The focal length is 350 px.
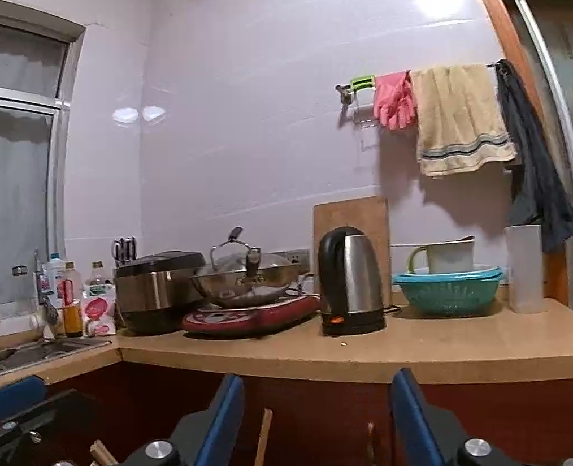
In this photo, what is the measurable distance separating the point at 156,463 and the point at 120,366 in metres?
0.936

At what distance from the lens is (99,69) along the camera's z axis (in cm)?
148.8

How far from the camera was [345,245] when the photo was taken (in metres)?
0.727

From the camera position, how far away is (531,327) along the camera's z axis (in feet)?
1.775

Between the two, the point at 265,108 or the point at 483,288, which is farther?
the point at 265,108

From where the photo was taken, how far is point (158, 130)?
1.636 metres

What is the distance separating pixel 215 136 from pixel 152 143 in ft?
1.424

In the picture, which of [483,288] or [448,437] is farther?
[483,288]

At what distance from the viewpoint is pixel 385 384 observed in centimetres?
51.0

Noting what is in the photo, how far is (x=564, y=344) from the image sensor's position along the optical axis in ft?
1.330

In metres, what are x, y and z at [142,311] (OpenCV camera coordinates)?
(-0.434, 0.218, 0.957)

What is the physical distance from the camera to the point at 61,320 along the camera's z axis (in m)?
1.066

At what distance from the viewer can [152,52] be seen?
5.729 ft

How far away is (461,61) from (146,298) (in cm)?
127.5

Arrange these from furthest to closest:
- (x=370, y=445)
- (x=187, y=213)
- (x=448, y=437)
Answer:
(x=187, y=213) > (x=370, y=445) > (x=448, y=437)

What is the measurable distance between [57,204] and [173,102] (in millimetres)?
735

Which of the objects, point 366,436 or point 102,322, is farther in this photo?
point 102,322

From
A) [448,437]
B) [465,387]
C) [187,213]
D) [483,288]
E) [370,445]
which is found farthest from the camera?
[187,213]

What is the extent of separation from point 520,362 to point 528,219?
0.557m

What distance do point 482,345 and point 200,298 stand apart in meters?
0.842

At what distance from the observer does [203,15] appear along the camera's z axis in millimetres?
1572

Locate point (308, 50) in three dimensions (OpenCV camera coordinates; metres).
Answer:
(0.072, -0.737, 1.253)

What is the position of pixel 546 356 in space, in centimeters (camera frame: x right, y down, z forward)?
(38.2, 16.5, 38.1)
